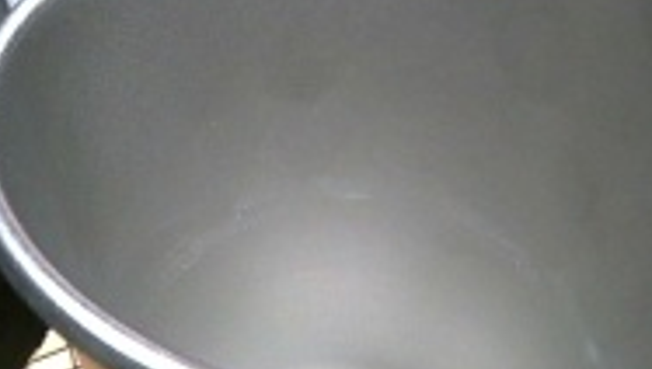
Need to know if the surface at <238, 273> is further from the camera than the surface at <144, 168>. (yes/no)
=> yes
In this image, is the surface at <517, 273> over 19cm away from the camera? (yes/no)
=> no
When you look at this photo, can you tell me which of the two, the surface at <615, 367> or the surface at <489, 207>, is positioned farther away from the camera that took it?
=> the surface at <489, 207>
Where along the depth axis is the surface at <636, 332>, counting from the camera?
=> 9.4cm
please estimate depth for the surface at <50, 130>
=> 7.7cm
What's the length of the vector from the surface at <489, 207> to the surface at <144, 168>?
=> 5.5cm
